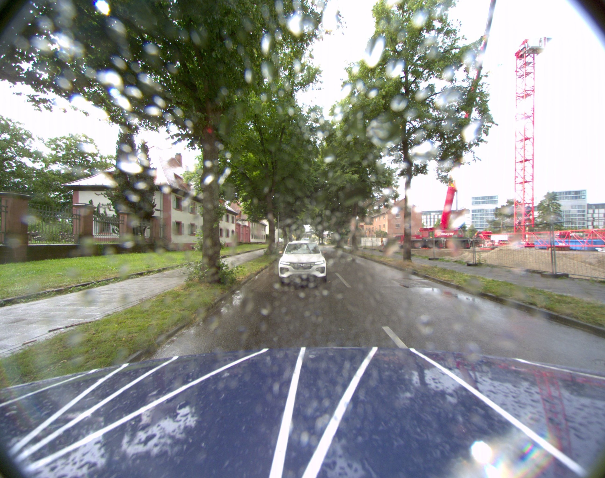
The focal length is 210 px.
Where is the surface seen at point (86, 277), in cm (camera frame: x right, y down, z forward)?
(-742, 125, 726)

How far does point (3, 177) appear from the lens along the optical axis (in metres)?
22.7

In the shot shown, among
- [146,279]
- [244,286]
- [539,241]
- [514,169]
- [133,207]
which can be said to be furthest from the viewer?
[514,169]

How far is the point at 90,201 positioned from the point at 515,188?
70.8 metres

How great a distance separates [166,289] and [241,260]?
8.67 m

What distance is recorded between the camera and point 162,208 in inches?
918

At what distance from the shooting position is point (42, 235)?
48.0 feet

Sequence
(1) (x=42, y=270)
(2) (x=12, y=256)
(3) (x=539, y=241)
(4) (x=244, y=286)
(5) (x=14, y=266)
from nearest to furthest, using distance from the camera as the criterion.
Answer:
1. (4) (x=244, y=286)
2. (1) (x=42, y=270)
3. (5) (x=14, y=266)
4. (2) (x=12, y=256)
5. (3) (x=539, y=241)

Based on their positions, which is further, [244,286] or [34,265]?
[34,265]

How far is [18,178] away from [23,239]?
2207 cm

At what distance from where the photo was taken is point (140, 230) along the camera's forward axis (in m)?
20.9

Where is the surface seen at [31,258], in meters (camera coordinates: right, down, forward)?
(-15.02, 0.96, 11.74)

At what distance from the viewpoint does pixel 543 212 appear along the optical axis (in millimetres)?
73886

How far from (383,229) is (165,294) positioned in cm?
6182

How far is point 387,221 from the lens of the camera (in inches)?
2280

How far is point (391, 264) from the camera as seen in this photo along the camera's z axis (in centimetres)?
1299

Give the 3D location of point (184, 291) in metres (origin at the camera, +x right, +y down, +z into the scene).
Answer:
(-3.30, 1.38, 5.88)

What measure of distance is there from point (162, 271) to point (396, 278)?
10181 millimetres

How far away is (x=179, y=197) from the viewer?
83.5 ft

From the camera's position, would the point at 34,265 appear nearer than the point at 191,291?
No

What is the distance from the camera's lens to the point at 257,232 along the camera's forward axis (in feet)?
217

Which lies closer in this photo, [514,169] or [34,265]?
[34,265]

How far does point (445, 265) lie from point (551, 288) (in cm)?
578
